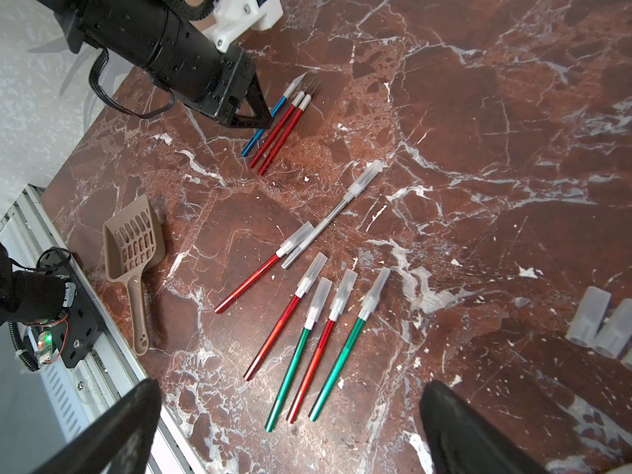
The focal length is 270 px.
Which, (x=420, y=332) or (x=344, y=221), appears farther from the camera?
(x=344, y=221)

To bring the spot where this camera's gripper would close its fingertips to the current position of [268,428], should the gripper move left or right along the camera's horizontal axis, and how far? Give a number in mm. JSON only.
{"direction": "left", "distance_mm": 35}

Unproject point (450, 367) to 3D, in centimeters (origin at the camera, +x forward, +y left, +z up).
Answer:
(22.8, -10.7, -9.8)

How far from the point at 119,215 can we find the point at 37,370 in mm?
241

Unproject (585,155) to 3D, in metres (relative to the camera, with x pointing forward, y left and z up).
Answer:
(0.249, -0.223, 0.063)

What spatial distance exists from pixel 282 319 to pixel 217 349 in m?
0.09

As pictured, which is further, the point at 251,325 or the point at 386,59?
the point at 386,59

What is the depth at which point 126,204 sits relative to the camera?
393 mm

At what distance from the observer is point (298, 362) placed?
0.828 feet

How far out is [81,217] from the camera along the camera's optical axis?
417mm

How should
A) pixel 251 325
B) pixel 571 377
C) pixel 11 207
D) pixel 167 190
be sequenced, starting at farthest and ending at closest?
pixel 11 207, pixel 167 190, pixel 251 325, pixel 571 377

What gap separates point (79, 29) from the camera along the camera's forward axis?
17.3 centimetres

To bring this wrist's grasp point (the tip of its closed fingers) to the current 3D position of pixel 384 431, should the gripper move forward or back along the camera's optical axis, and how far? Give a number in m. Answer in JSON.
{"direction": "forward", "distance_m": 0.131}

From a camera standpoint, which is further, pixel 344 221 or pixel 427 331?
pixel 344 221

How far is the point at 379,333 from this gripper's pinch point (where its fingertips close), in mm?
170

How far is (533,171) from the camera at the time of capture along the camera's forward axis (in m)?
0.26

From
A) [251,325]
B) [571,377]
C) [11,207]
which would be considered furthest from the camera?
[11,207]

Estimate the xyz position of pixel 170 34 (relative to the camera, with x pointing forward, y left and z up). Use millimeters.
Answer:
(213, 123, 159)

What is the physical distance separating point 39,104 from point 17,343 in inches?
16.26

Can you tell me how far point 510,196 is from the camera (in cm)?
25.5

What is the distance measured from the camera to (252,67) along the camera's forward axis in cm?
26.0

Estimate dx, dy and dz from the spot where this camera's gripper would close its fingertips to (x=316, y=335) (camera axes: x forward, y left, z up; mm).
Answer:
(166, -9, -38)

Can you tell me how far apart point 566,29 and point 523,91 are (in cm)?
7.0

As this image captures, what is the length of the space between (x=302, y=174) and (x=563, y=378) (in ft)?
0.90

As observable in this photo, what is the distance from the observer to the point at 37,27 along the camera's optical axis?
0.42 m

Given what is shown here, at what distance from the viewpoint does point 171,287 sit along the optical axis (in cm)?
32.3

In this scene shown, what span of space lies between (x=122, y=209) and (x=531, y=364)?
18.92 inches
